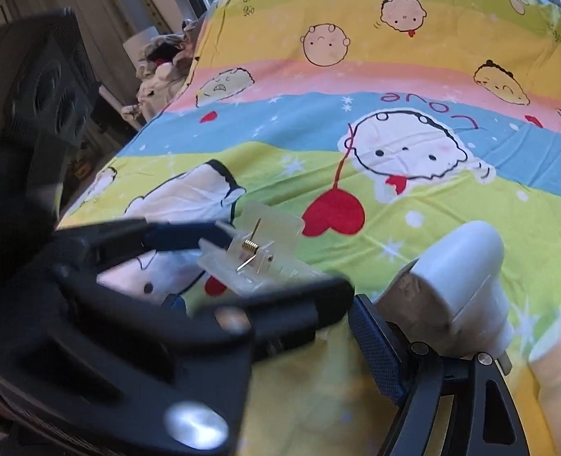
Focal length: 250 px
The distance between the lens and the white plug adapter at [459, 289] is 63 mm.
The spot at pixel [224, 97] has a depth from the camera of 348 mm.
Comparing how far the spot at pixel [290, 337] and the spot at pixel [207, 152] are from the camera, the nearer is the spot at pixel [290, 337].
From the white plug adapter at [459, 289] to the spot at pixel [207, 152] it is 252 mm.
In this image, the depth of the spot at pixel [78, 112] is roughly 75 mm.
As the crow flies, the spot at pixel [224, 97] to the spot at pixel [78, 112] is 313 mm.
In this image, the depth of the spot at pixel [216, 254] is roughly 126 mm.
